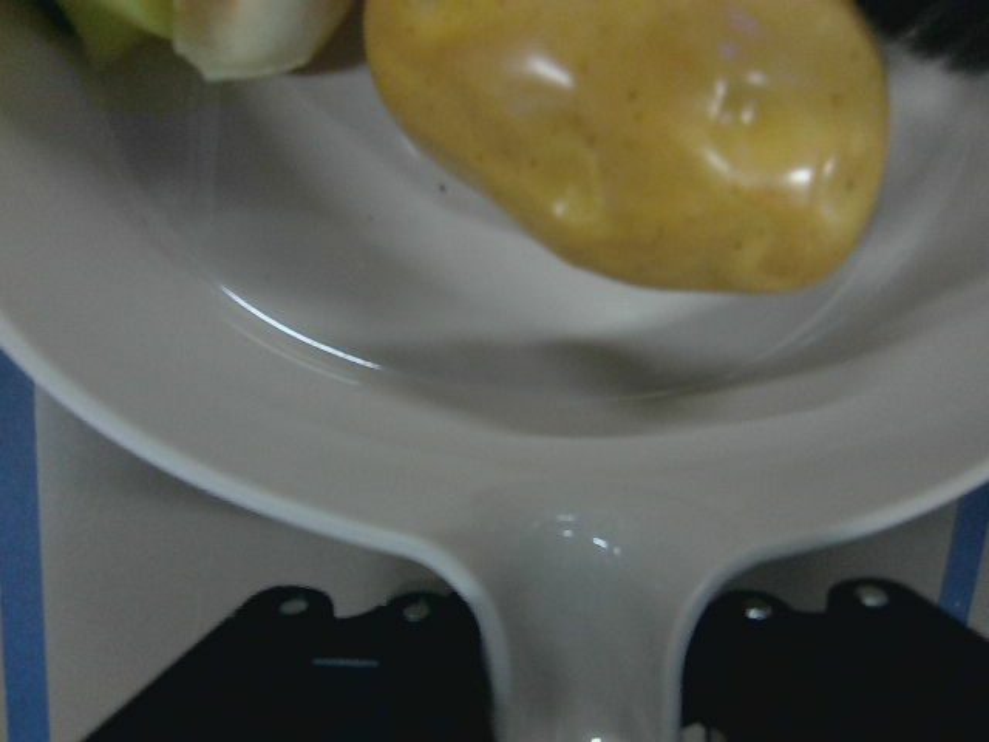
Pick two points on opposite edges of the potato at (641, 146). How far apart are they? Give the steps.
True size: about 8.3 cm
Endpoints: (421, 146), (887, 146)
Size in the image = 887 - 421 = 466 px
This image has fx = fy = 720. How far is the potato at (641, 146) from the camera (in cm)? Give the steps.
Distance from the camera = focal length * true size / size in the image = 720 * 8.3 / 466 = 12.8 cm
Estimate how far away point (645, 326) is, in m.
0.169
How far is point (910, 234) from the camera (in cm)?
17.1
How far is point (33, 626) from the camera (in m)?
0.169
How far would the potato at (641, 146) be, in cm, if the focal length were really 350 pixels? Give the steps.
Distance from the camera = focal length * true size / size in the image = 350 * 8.3 / 466 = 6.2 cm
